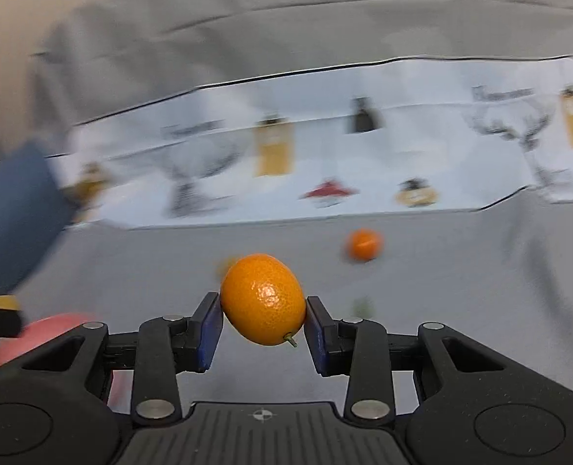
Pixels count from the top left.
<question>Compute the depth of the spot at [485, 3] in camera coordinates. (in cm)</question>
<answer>52.7 centimeters</answer>
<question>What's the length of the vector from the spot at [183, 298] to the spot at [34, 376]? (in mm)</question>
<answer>391 millimeters</answer>
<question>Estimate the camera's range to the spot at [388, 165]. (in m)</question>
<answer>0.595 meters</answer>
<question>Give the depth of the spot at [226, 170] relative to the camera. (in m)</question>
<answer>0.657 meters</answer>
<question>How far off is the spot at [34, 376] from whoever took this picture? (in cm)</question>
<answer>5.8 centimeters</answer>
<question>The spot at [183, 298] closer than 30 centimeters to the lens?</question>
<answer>no</answer>
